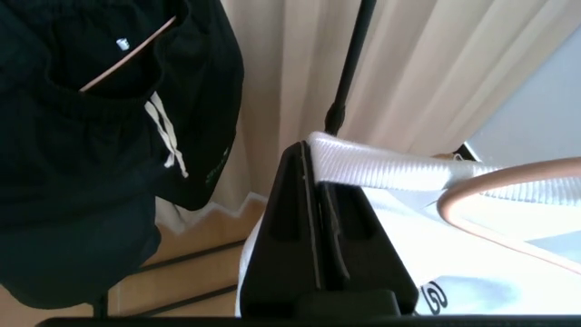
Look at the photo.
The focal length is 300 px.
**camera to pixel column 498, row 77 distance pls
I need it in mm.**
921mm.

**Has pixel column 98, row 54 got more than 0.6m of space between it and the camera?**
No.

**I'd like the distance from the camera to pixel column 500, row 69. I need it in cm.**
88.8cm.

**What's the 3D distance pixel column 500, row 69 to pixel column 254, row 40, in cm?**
76.1cm.

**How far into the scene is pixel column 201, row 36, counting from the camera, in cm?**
44.6cm.

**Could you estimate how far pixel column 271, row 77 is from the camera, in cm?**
73.9cm.

